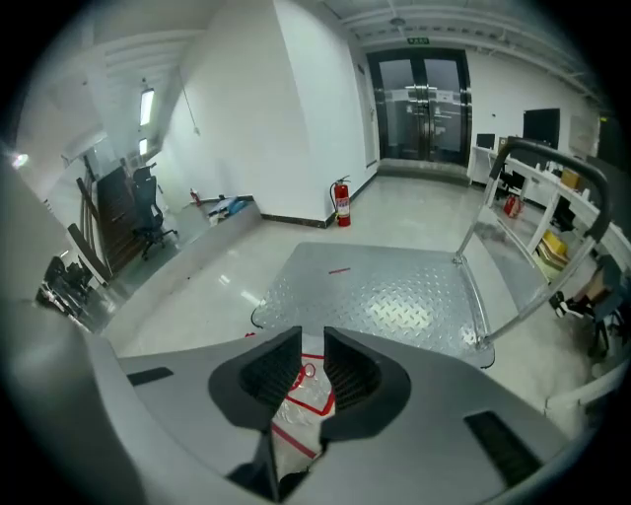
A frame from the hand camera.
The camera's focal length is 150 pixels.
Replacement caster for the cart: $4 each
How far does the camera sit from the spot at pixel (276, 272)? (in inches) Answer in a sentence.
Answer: The spot at pixel (276, 272) is at a depth of 44.7 inches.
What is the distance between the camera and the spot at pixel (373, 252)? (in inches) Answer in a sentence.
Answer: The spot at pixel (373, 252) lies at roughly 33.1 inches from the camera.
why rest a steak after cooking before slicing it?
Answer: Resting helps the meat hold onto its juices when you cut it.
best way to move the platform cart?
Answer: push or pull it by its upright handle
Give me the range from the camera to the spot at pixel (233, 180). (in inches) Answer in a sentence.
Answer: The range from the camera to the spot at pixel (233, 180) is 69.8 inches.
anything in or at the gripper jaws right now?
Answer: Something clear and plastic-looking with red edging is visible between the jaws, but it's not clear if it's gripped.
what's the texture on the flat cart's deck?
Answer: raised diamond-plate tread
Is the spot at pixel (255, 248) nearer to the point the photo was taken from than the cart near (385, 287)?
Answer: nope
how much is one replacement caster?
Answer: $4
